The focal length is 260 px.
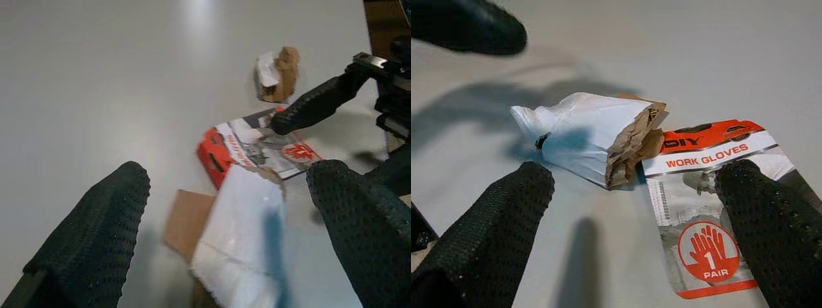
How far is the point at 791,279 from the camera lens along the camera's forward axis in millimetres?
62

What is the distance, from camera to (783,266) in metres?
0.065

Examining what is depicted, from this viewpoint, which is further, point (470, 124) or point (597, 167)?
point (470, 124)

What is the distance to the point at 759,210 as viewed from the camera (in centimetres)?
7.4

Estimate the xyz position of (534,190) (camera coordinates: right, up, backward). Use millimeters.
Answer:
(-26, -12, -84)

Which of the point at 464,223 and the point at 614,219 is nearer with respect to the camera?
the point at 464,223

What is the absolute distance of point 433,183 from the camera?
0.556 ft

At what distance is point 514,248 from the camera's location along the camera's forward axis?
70 millimetres

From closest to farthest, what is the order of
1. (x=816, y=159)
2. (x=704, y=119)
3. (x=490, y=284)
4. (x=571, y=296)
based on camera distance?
(x=490, y=284) < (x=571, y=296) < (x=816, y=159) < (x=704, y=119)

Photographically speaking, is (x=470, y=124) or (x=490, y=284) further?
(x=470, y=124)

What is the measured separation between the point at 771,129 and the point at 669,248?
9.6 centimetres

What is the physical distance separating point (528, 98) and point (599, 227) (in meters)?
0.143

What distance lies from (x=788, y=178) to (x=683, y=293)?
2.92 inches

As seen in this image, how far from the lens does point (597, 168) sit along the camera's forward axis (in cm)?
14.0

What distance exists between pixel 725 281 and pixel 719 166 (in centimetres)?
5.5

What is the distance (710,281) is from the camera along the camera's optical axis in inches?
4.19

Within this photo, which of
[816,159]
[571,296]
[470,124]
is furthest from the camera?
[470,124]

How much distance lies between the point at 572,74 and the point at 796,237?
8.62 inches

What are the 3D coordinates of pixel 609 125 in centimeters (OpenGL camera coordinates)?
(-0.3, 1.4, -13.4)

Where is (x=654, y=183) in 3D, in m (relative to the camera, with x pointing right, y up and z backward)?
(0.020, -0.016, -0.137)

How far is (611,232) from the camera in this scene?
0.419 feet

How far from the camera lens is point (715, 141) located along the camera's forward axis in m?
0.145

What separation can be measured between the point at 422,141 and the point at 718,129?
0.727 feet
